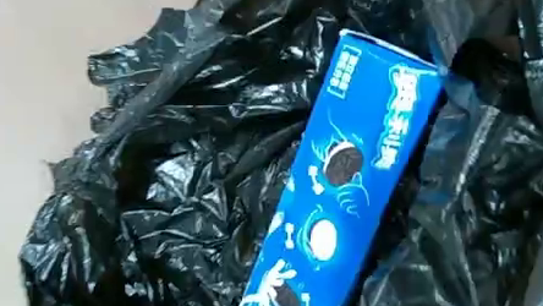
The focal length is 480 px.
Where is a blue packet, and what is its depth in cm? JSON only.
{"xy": [380, 91], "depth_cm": 22.0}
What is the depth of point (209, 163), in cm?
31.8
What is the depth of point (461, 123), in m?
0.17
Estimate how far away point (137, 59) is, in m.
0.32
